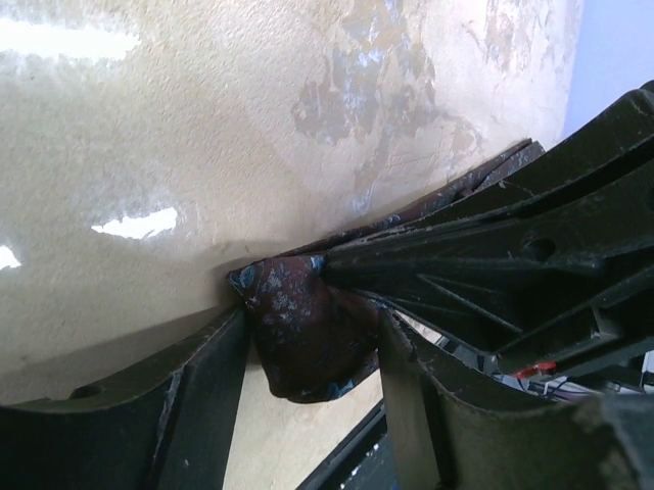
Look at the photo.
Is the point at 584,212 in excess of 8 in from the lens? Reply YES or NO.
NO.
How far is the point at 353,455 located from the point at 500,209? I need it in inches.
Around 7.5 in.
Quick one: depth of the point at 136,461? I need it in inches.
Estimated at 2.5 in.
